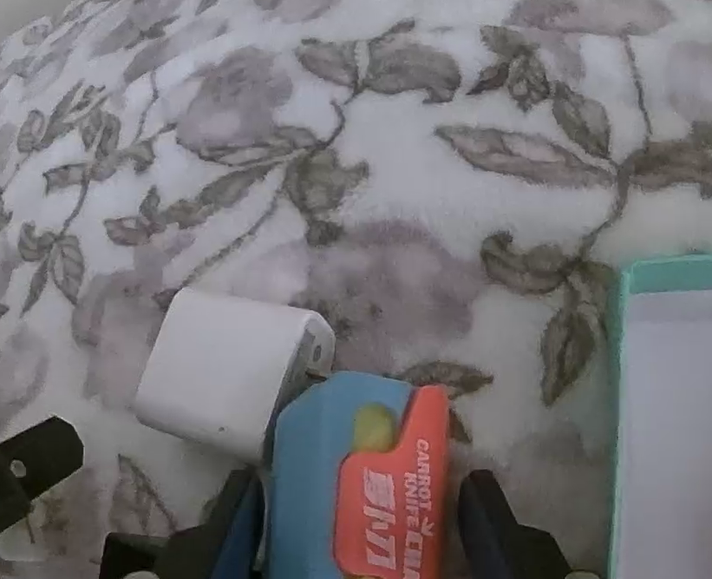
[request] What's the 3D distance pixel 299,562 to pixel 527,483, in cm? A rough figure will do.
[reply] ~6 cm
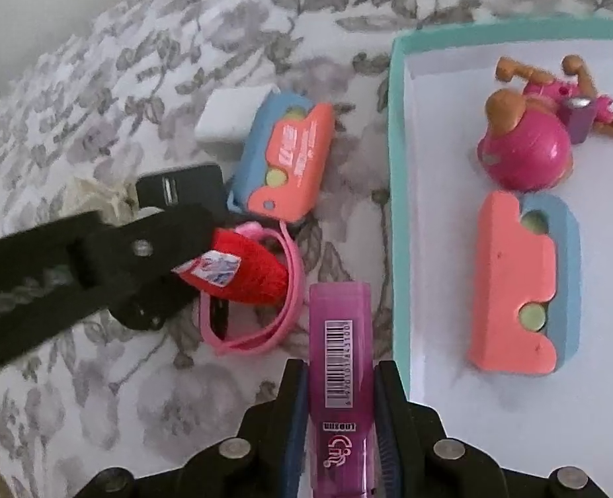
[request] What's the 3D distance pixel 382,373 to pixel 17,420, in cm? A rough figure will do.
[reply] ~33 cm
